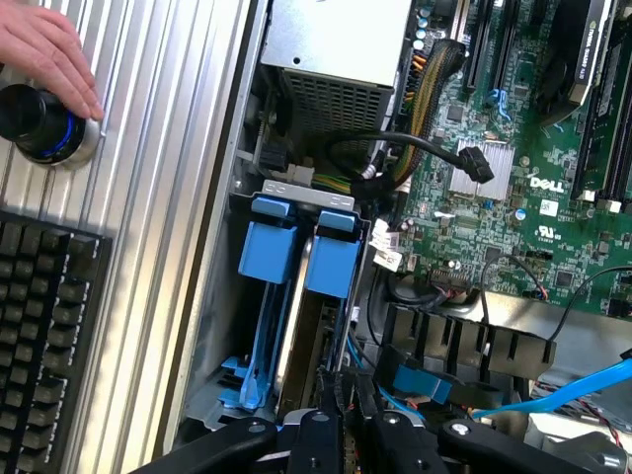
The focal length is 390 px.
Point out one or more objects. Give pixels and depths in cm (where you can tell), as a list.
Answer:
- keyboard [49,327]: 32.9 cm
- blue cable [563,390]
- disk [293,327]: 19.1 cm
- black knob [35,122]: 30.8 cm

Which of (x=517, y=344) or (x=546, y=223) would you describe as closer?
(x=517, y=344)

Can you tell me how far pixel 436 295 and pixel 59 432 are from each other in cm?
34.5

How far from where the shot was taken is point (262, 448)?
0.325ft

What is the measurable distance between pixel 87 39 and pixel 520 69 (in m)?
0.391

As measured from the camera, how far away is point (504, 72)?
1.000 feet

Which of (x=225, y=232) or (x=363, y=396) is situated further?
(x=225, y=232)

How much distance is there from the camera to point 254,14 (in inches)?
6.92

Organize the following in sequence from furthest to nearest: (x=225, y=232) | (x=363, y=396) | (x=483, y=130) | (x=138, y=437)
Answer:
(x=138, y=437) → (x=483, y=130) → (x=225, y=232) → (x=363, y=396)

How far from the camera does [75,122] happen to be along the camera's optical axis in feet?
1.107

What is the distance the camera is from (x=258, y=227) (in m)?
0.187

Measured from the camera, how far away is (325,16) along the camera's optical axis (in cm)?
17.7

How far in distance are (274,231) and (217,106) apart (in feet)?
0.716

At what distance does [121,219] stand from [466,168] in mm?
299

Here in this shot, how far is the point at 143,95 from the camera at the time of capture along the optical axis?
0.361m

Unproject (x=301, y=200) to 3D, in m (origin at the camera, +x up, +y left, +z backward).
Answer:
(0.019, 0.006, -0.185)

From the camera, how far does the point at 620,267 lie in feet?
0.935

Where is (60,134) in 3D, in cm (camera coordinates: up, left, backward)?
(9.1, 21.7, -32.8)
